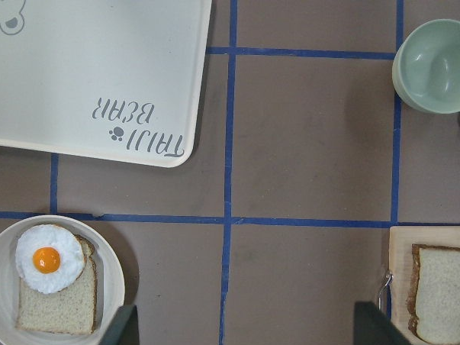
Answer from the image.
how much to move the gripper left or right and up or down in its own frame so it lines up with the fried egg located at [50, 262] Go 23.3 centimeters to the left and 8.2 centimeters down.
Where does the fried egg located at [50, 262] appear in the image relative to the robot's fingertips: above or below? The fried egg located at [50, 262] appears above the robot's fingertips in the image.
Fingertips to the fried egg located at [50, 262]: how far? About 39.0 centimeters straight-line.
